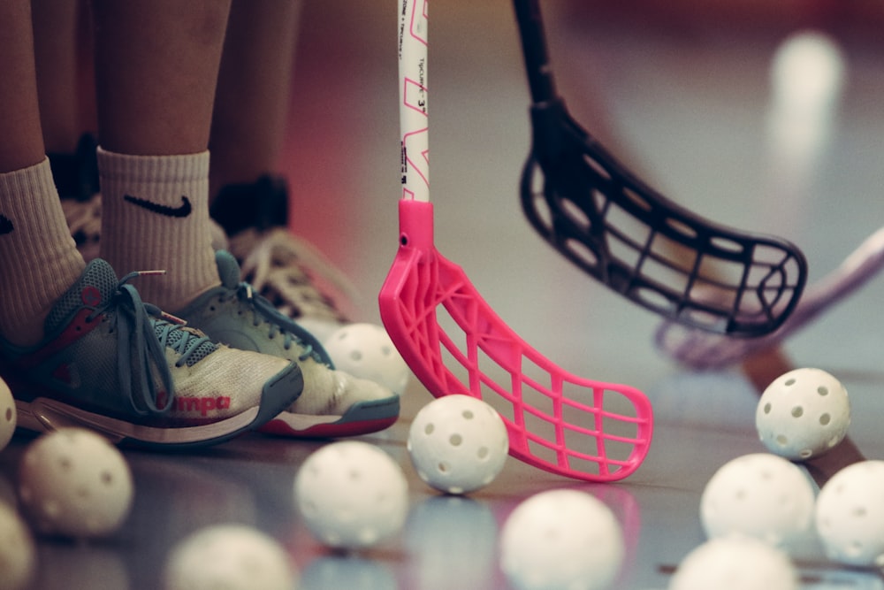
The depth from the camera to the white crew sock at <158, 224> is 47.1 inches.
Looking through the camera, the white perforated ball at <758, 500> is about 37.9 inches away.
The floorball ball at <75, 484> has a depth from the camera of 36.5 inches.
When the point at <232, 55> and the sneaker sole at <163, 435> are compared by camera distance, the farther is the point at <232, 55>.
